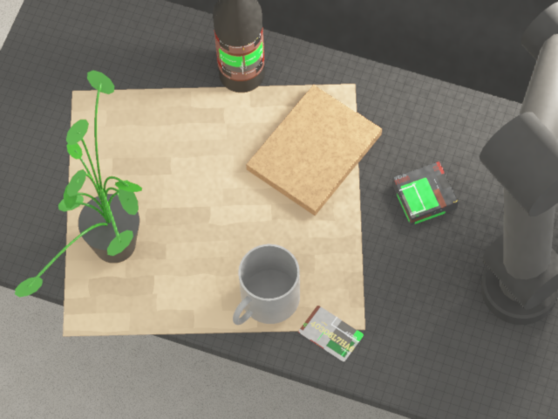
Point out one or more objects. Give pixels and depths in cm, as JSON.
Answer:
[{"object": "mug", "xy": [268, 285], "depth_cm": 260.7}]

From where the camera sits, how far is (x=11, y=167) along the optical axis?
106.55 inches

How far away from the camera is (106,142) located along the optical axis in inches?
107.09

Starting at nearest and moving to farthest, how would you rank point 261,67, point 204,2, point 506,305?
point 506,305
point 261,67
point 204,2

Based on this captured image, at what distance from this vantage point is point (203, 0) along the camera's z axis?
10.050ft

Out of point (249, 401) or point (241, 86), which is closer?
point (241, 86)

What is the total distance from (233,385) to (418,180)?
29.42 inches

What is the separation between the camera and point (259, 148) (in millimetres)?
2688

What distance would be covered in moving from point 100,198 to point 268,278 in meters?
0.30

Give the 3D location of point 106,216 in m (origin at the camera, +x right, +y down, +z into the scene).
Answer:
(-0.260, 0.010, 2.539)

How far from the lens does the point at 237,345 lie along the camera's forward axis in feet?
8.44

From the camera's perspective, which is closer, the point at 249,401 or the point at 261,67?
the point at 261,67

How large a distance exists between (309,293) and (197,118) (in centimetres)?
35.6

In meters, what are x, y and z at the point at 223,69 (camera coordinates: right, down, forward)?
(-0.089, -0.225, 2.704)

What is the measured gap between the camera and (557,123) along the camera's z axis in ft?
7.11

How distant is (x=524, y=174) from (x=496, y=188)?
588 mm

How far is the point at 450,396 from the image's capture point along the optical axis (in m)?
2.53

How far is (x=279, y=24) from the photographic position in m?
3.05
